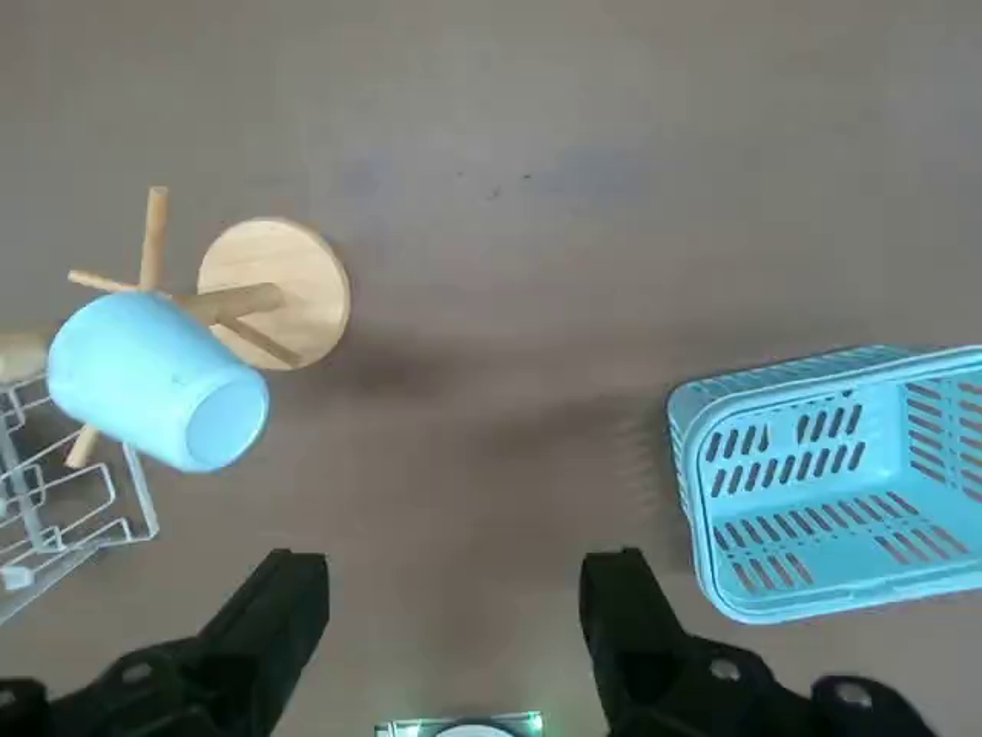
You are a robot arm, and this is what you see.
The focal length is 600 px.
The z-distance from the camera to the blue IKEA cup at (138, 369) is 272 mm.
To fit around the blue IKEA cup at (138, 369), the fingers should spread 67 mm.
